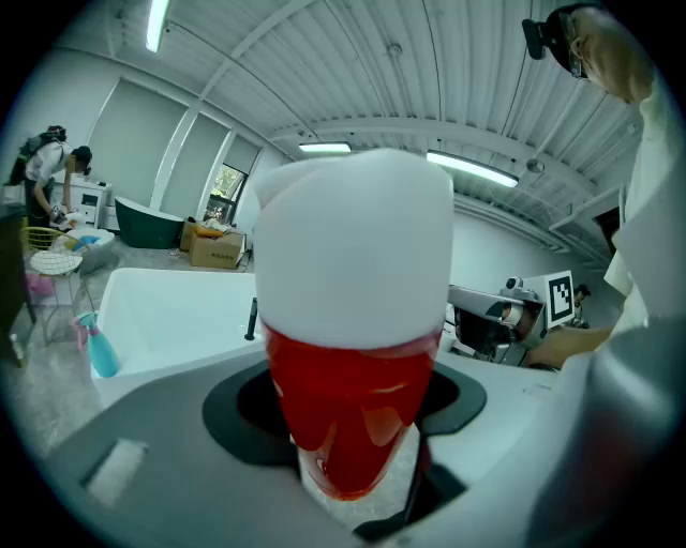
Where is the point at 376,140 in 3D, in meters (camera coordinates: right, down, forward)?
(0.496, -2.185, 2.221)

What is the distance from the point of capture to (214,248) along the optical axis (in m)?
2.070

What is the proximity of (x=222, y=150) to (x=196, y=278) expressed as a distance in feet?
10.653

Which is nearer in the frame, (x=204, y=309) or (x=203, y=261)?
(x=204, y=309)

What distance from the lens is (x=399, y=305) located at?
99 millimetres

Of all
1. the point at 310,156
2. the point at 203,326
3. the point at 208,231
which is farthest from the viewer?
the point at 310,156

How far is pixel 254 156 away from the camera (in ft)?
9.888

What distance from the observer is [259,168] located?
124.44 inches

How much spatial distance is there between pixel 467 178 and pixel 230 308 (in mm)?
3522

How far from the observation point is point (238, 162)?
9.144 feet

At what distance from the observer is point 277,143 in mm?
2967

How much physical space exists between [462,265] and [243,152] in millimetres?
5292

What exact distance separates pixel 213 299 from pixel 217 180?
11.422 feet

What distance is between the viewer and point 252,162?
3.039 metres

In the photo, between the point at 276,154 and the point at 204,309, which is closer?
the point at 204,309

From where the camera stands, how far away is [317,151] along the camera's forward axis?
10.247 feet

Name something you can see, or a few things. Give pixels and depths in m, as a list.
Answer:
- bottle (353, 320): 0.092 m

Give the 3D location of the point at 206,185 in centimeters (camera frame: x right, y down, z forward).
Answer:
(-280.4, -174.2, 240.5)
